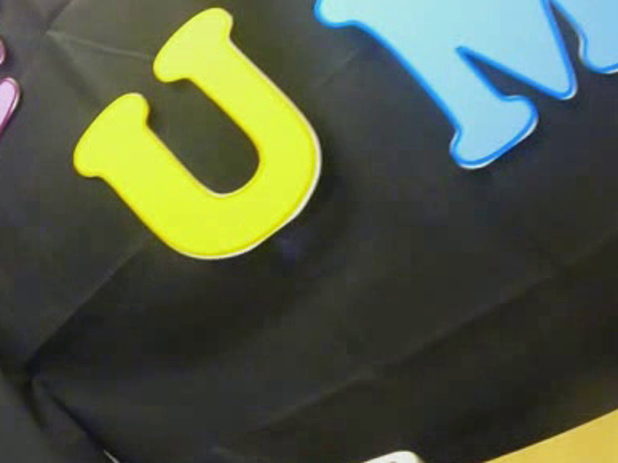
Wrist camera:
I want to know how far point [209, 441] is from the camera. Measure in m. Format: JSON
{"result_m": 0.794}
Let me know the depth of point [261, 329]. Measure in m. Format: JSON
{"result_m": 0.715}
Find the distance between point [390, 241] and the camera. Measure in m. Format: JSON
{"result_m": 0.630}
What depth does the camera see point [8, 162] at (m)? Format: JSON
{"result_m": 0.739}
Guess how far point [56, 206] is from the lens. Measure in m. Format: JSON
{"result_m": 0.736}
